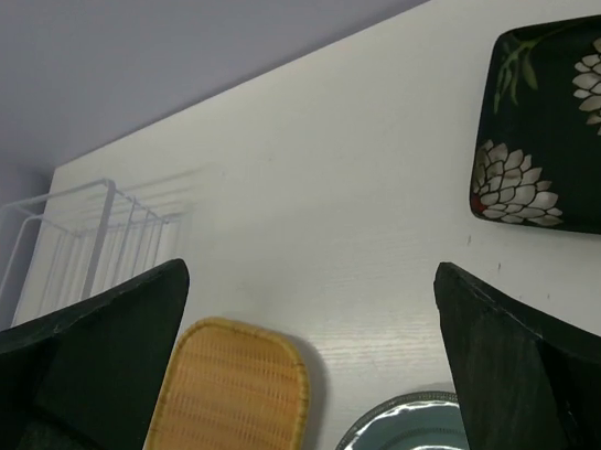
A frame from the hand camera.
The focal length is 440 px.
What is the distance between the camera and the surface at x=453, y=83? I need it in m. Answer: About 0.44 meters.
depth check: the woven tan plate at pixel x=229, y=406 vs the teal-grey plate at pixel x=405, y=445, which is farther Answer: The more distant is the woven tan plate.
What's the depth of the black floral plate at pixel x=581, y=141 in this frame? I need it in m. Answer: Somewhere near 0.34 meters.
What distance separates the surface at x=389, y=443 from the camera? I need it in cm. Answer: I'd say 36 centimeters.
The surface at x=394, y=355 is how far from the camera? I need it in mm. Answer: I'd say 389 millimeters.
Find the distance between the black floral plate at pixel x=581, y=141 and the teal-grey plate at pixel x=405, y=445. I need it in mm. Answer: I get 291 millimeters.
